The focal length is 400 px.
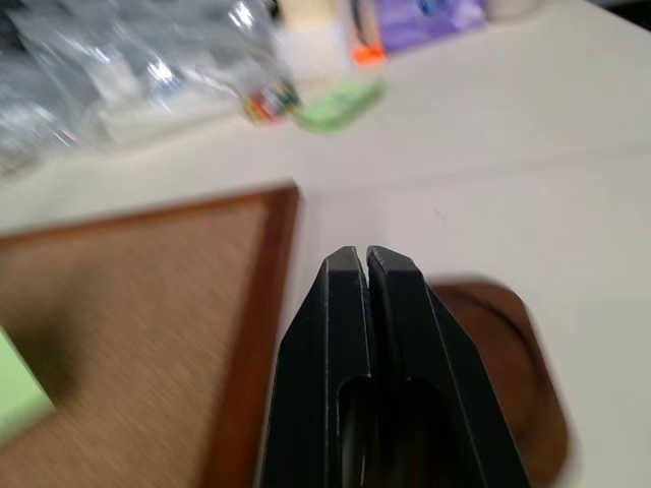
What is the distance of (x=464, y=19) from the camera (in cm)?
42.9

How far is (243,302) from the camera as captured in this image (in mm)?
205

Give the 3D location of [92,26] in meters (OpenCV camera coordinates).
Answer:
(-0.228, -0.217, 0.393)

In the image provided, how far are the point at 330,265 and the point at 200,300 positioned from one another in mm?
147

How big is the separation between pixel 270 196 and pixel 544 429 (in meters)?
0.20

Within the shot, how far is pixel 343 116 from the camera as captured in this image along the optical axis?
0.35 meters

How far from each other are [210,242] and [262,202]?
0.148ft

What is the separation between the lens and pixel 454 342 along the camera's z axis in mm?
66

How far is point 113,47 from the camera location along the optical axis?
15.26 inches

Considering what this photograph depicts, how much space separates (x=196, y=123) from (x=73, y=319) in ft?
0.83

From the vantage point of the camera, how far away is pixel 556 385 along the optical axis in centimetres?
13.5

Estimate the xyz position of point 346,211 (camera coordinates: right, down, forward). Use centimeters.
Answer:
(1.6, -2.0, 24.5)

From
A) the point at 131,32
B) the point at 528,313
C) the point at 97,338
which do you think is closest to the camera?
the point at 528,313

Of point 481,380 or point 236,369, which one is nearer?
point 481,380

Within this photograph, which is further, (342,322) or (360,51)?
(360,51)

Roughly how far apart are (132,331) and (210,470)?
0.09 metres

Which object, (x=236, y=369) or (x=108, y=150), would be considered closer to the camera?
(x=236, y=369)

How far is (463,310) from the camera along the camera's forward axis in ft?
0.54

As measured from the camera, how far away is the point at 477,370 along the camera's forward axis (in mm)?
63

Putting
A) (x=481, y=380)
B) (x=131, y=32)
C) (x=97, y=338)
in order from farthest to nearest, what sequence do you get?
(x=131, y=32), (x=97, y=338), (x=481, y=380)

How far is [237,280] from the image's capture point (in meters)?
0.22

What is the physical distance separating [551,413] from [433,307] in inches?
3.48

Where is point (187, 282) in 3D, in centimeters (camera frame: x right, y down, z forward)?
(-7.6, 2.2, 22.8)
